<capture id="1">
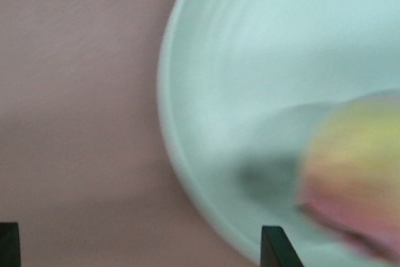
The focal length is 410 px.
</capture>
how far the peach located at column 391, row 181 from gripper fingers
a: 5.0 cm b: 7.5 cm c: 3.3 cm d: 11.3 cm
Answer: d
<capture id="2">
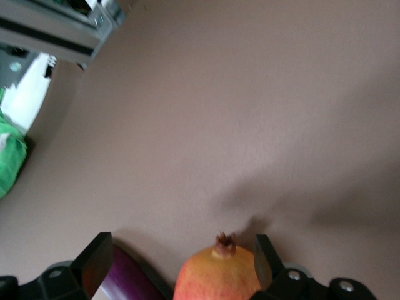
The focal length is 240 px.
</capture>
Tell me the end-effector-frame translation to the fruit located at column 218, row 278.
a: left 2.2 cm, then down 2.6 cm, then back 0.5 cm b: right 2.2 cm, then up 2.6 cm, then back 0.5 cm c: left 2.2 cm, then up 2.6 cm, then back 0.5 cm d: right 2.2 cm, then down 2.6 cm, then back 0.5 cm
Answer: d
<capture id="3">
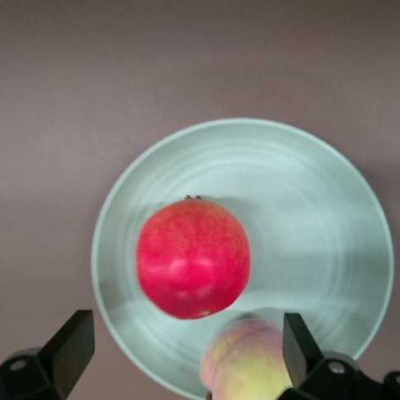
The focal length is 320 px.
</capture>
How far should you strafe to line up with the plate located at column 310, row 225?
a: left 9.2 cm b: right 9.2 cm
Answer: b
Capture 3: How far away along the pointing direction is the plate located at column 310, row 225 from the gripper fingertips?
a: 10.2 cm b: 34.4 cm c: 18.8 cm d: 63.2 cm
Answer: a
